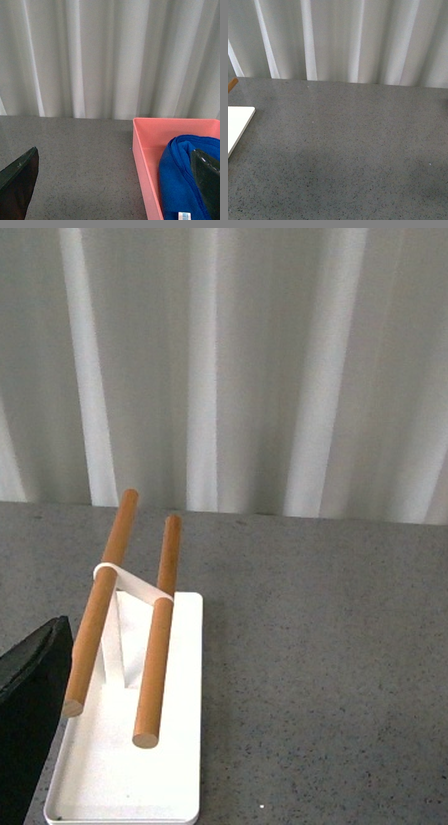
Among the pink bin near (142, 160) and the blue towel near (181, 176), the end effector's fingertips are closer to the pink bin.
